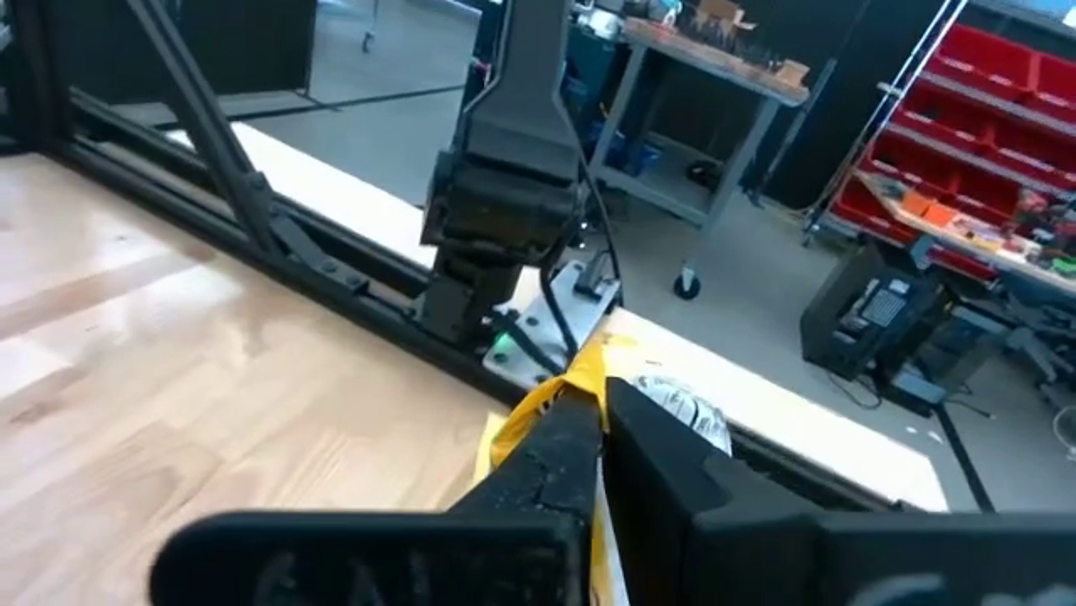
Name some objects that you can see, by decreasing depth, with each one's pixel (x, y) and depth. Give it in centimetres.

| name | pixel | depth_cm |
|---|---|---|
| red storage bin | [856, 204] | 353.3 |
| red storage bin | [930, 172] | 344.4 |
| red storage bin | [989, 197] | 337.6 |
| red storage bin | [938, 115] | 333.3 |
| storage rack | [987, 116] | 325.3 |
| red storage bin | [1031, 152] | 324.0 |
| red storage bin | [986, 63] | 320.6 |
| red storage bin | [1066, 180] | 317.5 |
| metal workbench | [664, 186] | 264.8 |
| red storage bin | [950, 258] | 241.7 |
| black computer tower | [949, 342] | 227.0 |
| black computer tower | [876, 293] | 222.6 |
| cardboard box | [794, 73] | 212.4 |

